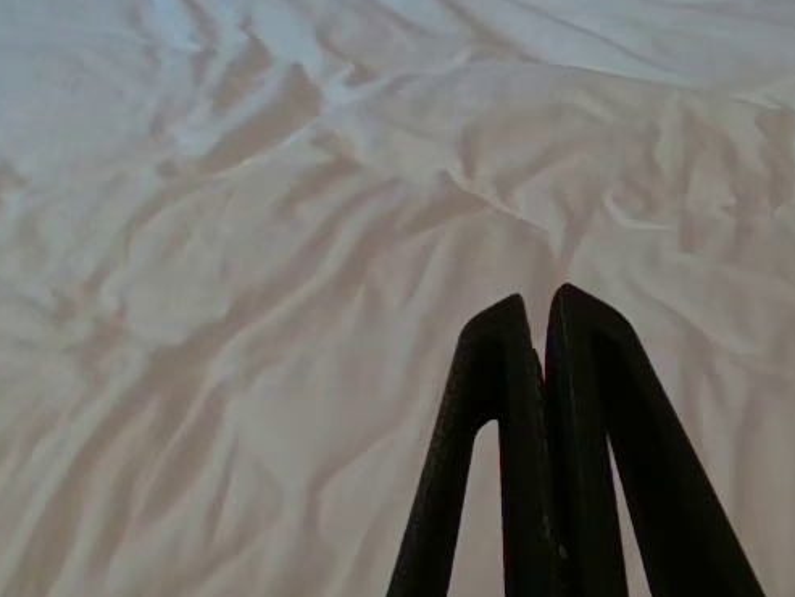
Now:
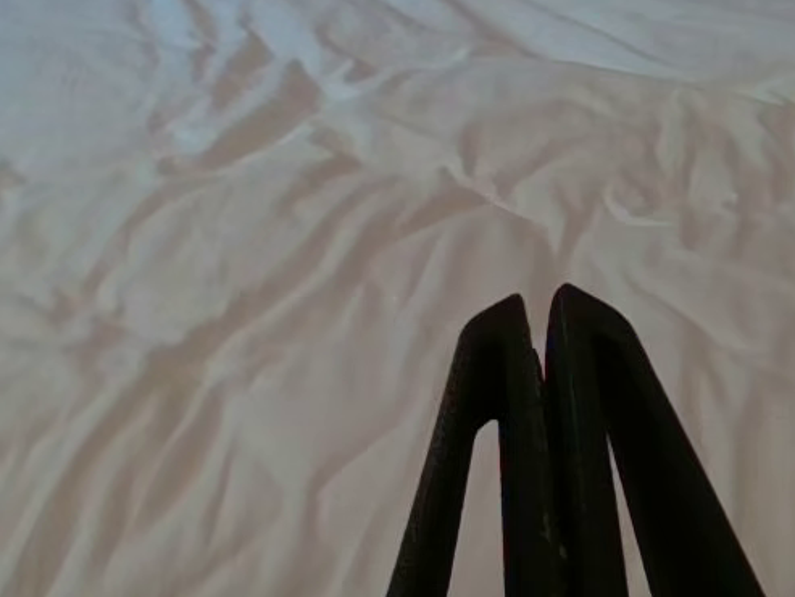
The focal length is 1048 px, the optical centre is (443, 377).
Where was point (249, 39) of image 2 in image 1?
[250, 43]
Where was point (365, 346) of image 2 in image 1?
[366, 347]
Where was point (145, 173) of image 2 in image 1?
[147, 175]
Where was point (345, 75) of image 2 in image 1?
[346, 78]
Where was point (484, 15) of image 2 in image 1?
[484, 20]
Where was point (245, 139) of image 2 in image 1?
[247, 142]
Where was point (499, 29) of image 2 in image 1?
[498, 34]
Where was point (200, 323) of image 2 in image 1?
[202, 324]
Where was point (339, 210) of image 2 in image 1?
[340, 213]
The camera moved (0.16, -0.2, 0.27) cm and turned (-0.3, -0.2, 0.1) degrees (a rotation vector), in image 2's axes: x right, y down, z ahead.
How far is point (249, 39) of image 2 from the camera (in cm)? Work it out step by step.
Same point in image 1: (250, 43)
Lens distortion: small
Without the rotation = (250, 43) rotated by (0.3, 0.2, -0.1) degrees = (253, 37)
Parallax in x = 253 − 249 = 4 px, too small to triangulate
Depth ≈ 71.4 cm
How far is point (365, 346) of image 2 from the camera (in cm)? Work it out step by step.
Same point in image 1: (366, 347)
Lens distortion: small
Without the rotation = (366, 347) rotated by (0.3, 0.2, -0.1) degrees = (370, 342)
Parallax in x = 370 − 365 = 5 px, too small to triangulate
Depth ≈ 49.3 cm
